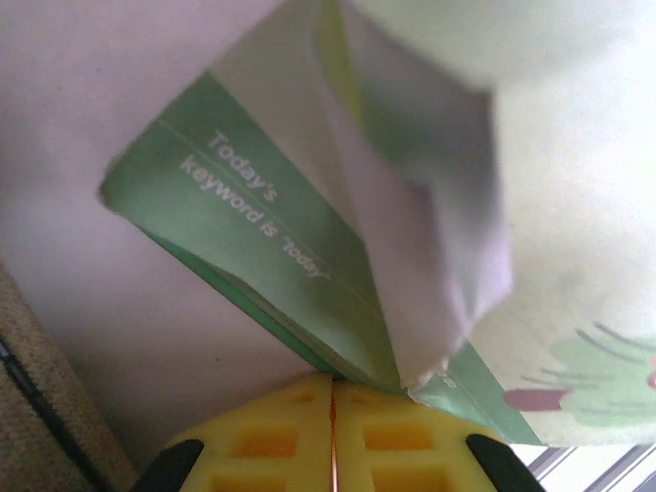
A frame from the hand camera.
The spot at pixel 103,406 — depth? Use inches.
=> Somewhere near 3.1 inches.
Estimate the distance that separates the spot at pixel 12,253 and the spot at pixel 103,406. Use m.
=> About 0.033 metres apart.
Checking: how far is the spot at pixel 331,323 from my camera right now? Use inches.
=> About 3.0 inches.
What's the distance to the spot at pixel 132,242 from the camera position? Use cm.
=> Roughly 7.0 centimetres.
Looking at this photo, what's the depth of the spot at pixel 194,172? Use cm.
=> The spot at pixel 194,172 sits about 6.3 centimetres away.
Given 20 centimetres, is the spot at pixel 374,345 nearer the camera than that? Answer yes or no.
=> yes
